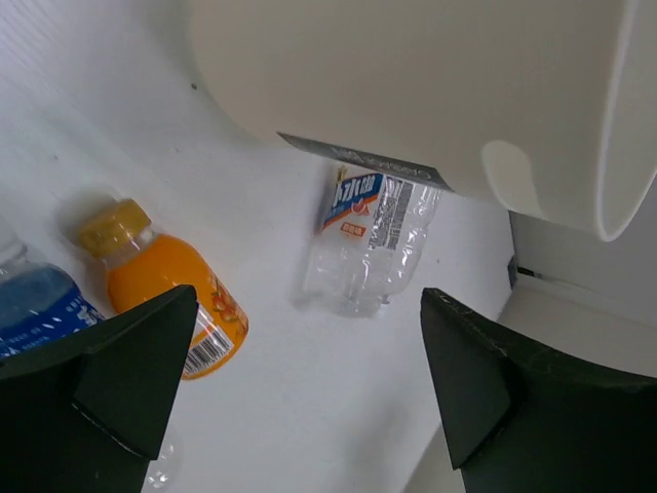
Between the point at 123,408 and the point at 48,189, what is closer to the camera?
the point at 123,408

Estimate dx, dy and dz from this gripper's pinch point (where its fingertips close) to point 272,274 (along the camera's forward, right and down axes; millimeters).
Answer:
(226, -39, 6)

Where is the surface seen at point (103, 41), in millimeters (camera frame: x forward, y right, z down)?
(229, -125, -120)

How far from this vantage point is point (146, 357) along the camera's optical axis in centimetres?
11.0

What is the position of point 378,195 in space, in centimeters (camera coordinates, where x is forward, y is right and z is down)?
(35.9, 5.1, -4.9)

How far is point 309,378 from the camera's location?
1.516ft

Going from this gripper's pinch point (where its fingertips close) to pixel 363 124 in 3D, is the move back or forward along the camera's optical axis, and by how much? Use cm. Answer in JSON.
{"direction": "forward", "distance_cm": 3.8}

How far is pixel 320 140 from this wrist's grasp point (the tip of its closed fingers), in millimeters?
113

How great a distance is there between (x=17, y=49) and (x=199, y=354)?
19.3cm

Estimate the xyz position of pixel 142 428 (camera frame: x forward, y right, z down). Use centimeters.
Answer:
(10.7, -4.8, 4.8)

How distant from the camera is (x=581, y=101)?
0.112 m

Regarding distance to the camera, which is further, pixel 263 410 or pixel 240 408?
pixel 263 410

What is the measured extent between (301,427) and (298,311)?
0.161 meters

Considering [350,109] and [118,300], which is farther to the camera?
[118,300]

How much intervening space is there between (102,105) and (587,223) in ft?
0.850

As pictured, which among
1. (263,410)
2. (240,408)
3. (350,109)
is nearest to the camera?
(350,109)

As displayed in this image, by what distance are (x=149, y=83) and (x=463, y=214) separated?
0.503 meters

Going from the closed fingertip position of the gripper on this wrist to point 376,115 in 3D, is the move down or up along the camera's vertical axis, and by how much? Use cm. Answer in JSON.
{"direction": "up", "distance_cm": 7.6}

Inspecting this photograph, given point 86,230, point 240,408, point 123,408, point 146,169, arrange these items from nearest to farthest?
point 123,408 < point 86,230 < point 146,169 < point 240,408

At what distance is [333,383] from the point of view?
50.1cm

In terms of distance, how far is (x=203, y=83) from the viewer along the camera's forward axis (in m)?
0.274

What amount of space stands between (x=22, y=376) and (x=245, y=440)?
0.391 meters

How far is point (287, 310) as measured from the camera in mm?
405

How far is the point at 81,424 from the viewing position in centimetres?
8.1

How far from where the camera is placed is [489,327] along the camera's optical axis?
0.335 feet

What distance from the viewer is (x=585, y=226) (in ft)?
0.508

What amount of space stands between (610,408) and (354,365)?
48.9 centimetres
